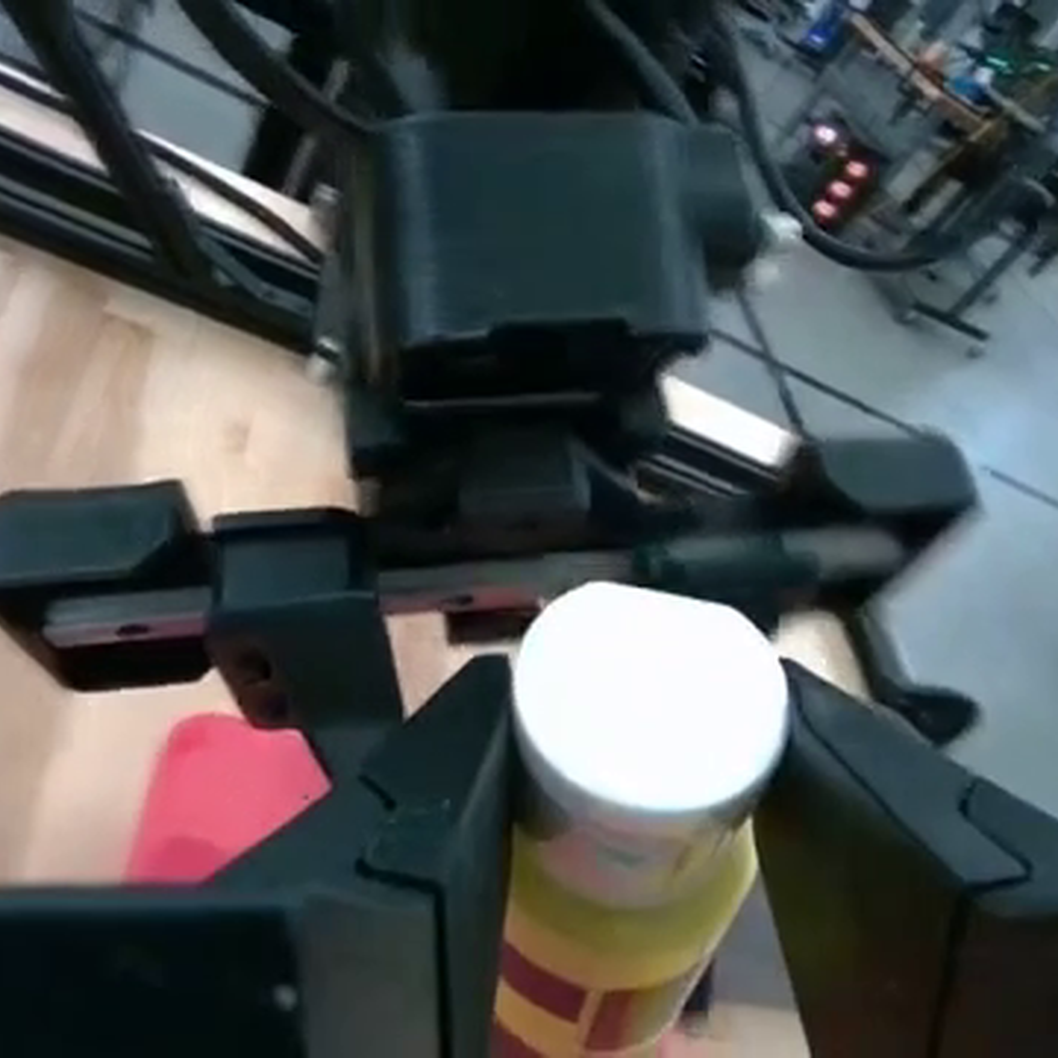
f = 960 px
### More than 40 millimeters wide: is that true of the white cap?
no

